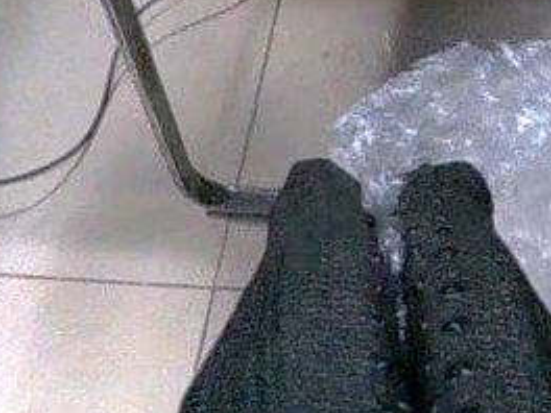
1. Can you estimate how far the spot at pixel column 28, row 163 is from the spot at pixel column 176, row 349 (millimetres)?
288
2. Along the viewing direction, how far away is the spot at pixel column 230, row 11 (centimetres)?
93.7
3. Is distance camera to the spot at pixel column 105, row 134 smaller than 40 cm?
No
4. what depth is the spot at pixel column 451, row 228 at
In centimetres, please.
7.8
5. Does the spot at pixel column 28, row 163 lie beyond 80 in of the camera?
No
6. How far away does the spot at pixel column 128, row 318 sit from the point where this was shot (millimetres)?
808
